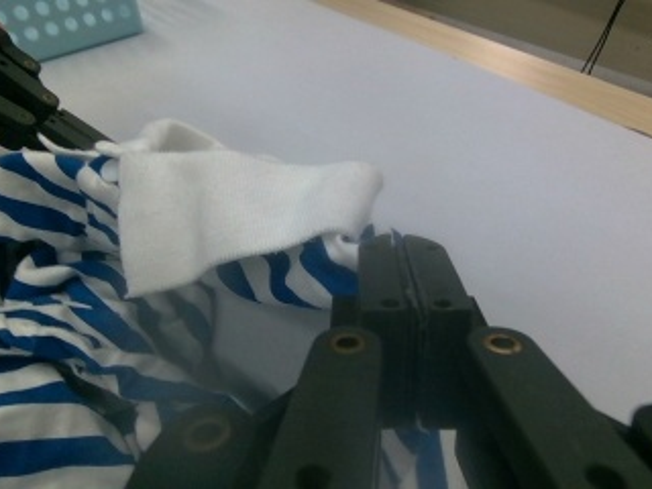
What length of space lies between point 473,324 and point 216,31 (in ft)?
1.371

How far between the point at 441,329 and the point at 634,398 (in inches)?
5.49

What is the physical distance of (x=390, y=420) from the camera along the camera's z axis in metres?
0.080

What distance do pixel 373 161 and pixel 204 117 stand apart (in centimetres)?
12.7

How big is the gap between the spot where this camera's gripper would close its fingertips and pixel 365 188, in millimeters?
26

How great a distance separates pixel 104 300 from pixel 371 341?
0.131 meters

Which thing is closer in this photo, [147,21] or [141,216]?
[141,216]

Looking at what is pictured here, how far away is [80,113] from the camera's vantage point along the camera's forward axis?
0.323m

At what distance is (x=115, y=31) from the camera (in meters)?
0.398

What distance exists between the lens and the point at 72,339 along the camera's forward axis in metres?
0.139

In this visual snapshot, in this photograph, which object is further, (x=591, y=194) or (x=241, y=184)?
(x=591, y=194)

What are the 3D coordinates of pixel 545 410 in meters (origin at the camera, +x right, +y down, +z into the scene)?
(0.027, 0.020, 0.052)

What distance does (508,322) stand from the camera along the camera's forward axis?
189 millimetres

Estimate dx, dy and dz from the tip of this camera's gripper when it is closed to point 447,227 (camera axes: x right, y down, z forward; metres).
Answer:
(0.047, -0.015, 0.117)

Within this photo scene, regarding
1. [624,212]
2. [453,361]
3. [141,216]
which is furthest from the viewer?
[624,212]

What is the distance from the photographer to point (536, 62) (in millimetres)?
405

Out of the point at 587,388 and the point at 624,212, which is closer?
the point at 587,388

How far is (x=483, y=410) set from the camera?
0.061m

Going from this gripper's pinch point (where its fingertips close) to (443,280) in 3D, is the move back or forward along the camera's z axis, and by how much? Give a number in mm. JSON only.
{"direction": "back", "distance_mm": 24}

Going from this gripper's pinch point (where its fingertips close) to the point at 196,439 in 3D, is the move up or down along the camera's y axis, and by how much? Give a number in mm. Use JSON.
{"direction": "down", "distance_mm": 17}

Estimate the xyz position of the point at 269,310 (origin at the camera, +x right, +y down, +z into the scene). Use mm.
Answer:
(-24, 29, 198)

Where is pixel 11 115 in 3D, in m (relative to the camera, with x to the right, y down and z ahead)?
(-0.148, -0.061, 0.219)

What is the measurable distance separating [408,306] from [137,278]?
7.4 cm

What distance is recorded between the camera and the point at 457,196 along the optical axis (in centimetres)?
24.5

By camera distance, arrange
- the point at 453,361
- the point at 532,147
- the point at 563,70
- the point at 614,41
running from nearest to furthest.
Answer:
the point at 453,361 < the point at 532,147 < the point at 563,70 < the point at 614,41

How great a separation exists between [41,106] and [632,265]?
1.002 feet

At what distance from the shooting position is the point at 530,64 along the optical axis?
40.3 centimetres
